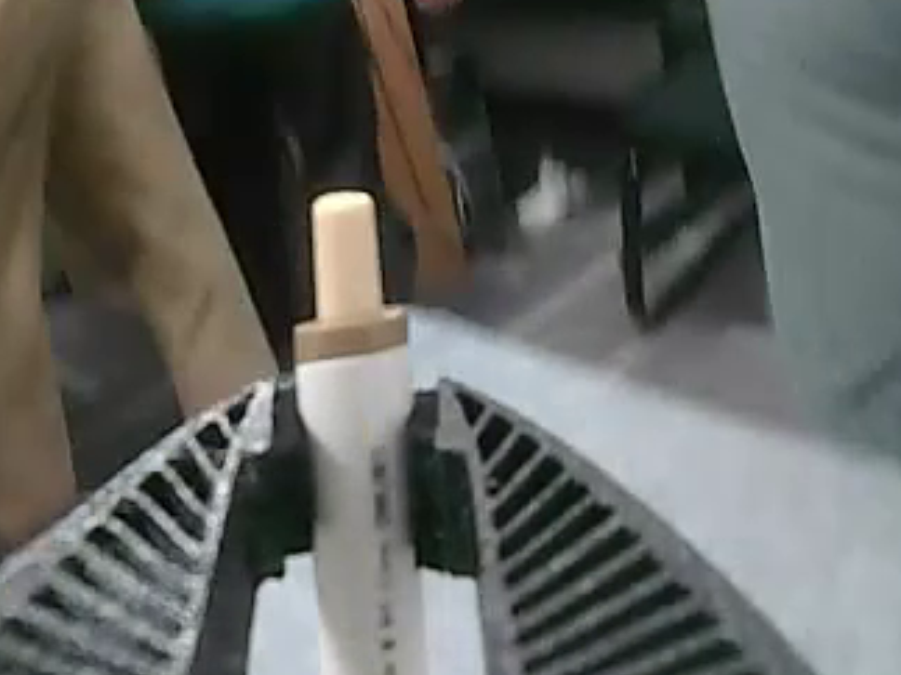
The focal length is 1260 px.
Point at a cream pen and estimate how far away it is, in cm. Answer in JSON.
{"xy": [355, 386], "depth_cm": 13.2}
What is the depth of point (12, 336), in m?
1.303
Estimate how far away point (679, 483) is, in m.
0.611
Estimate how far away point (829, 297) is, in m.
0.711
